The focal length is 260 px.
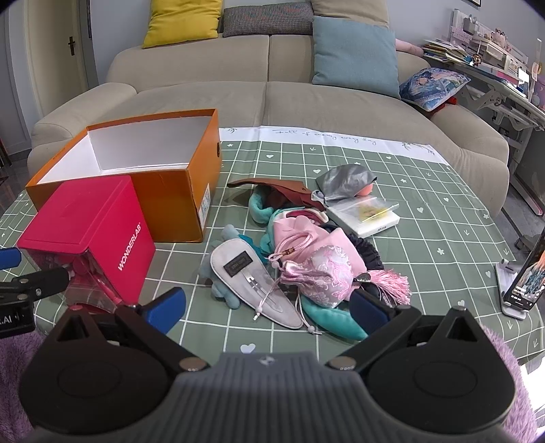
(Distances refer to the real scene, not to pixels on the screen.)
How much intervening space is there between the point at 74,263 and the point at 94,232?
5.1cm

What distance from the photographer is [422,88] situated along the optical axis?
85.4 centimetres

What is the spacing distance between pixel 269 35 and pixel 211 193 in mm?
1124

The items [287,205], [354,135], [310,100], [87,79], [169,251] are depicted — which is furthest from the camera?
[87,79]

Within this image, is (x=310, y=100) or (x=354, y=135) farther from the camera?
(x=310, y=100)

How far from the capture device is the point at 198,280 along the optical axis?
28.6cm

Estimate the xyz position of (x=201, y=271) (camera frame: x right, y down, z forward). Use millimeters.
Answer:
(-76, 47, 282)

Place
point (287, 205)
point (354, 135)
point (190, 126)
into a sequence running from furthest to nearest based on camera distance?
point (354, 135)
point (190, 126)
point (287, 205)

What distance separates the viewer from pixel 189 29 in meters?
0.951

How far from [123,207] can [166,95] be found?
892 millimetres

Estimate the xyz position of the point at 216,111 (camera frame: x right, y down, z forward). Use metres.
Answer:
(-0.088, -0.198, 0.387)

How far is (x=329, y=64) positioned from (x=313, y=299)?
3.550ft

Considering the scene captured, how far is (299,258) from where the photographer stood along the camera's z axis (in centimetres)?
26.3

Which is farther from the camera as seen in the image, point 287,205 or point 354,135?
point 354,135

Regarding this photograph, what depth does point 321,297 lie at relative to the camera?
242mm

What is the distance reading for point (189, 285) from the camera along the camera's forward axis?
280mm

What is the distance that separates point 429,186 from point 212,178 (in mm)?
428

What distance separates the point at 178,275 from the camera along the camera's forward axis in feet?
0.952

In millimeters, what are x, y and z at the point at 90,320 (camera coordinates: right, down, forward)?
(-68, 34, 75)

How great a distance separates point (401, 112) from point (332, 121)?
0.371m

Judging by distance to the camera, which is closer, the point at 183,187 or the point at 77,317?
the point at 77,317

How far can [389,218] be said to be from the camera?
13.60 inches

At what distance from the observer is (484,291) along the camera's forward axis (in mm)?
267
